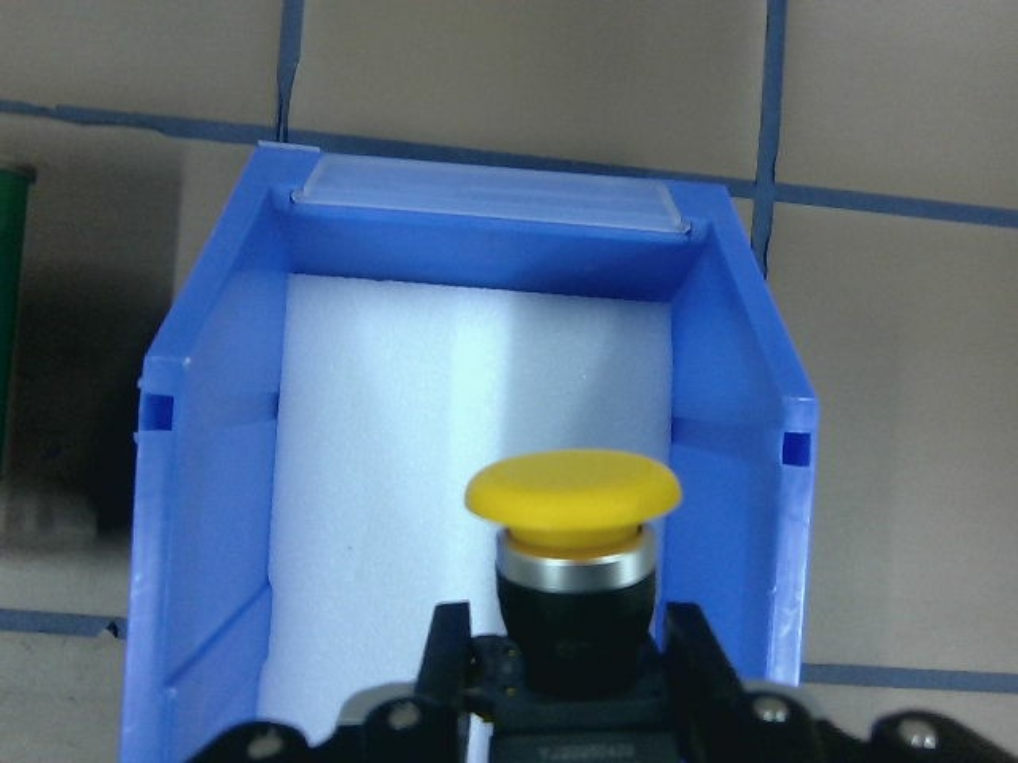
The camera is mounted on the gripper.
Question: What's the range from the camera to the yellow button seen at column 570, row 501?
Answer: About 14.1 centimeters.

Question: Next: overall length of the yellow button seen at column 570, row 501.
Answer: It comes to about 4.3 centimeters.

